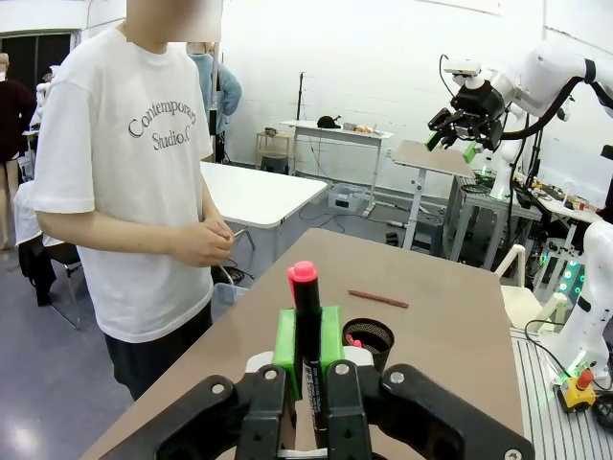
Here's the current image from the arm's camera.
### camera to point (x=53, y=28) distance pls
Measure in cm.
427.2 centimeters

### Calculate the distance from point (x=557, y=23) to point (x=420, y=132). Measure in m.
2.420 meters

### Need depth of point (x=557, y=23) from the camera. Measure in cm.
281.8 centimeters

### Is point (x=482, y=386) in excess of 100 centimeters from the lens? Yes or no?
no

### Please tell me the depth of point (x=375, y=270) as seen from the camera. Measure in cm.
89.3 centimeters

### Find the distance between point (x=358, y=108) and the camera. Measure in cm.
412.8 centimeters

